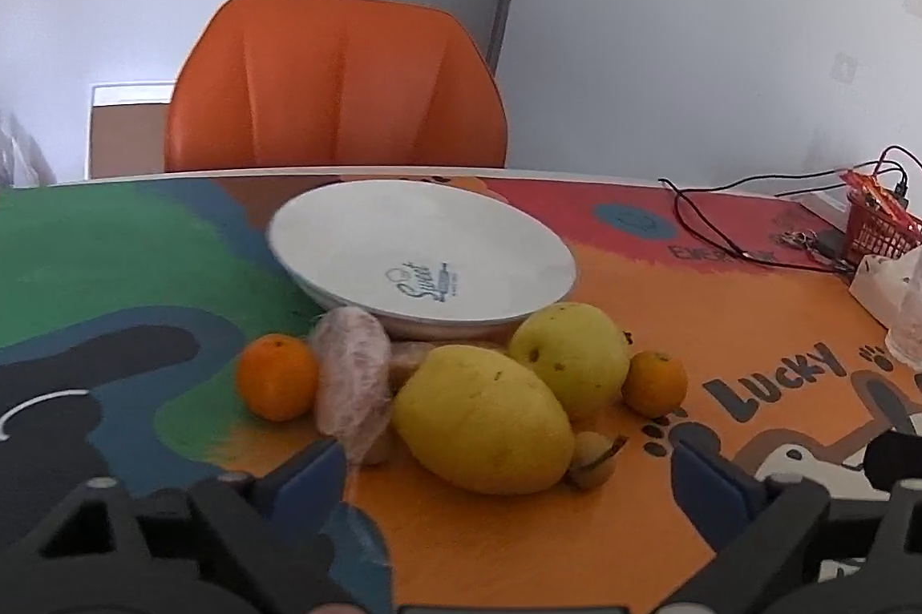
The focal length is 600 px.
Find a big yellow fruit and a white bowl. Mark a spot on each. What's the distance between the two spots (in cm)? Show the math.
Big yellow fruit: at (476, 415), depth ≈ 23.3 cm
White bowl: at (436, 260), depth ≈ 43.0 cm
Gap across the image ≈ 8.7 cm
Depth gap = 43.0 − 23.3 = 19.7 cm
Distance = √(gap across the image² + depth gap²) = √(8.7² + 19.7²) = 21.5 cm
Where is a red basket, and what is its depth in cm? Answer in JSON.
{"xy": [872, 235], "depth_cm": 67.2}
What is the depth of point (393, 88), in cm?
79.9
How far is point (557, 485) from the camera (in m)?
0.276
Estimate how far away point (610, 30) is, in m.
1.482
